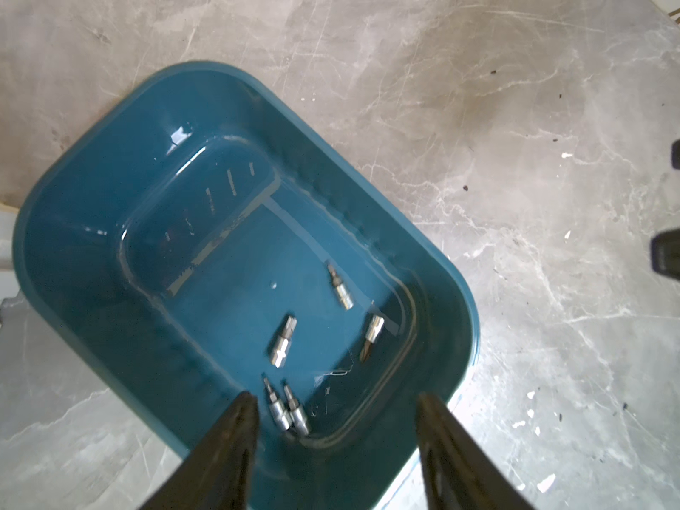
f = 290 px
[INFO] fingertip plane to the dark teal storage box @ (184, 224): 5.4 inches.
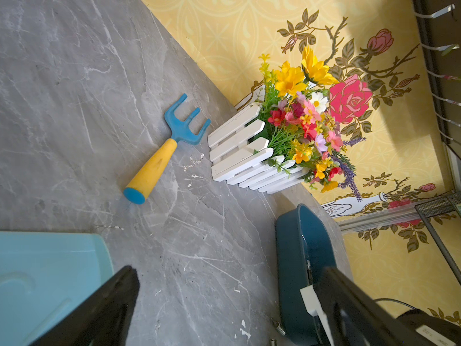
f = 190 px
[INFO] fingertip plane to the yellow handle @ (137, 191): 4.5 inches.
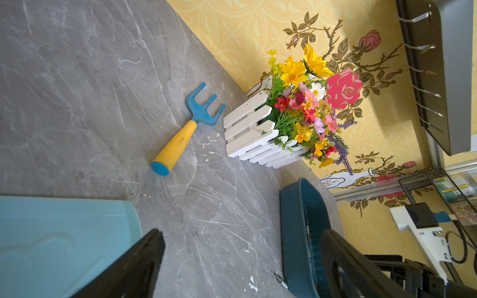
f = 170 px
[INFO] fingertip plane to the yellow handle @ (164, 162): 4.7 inches.
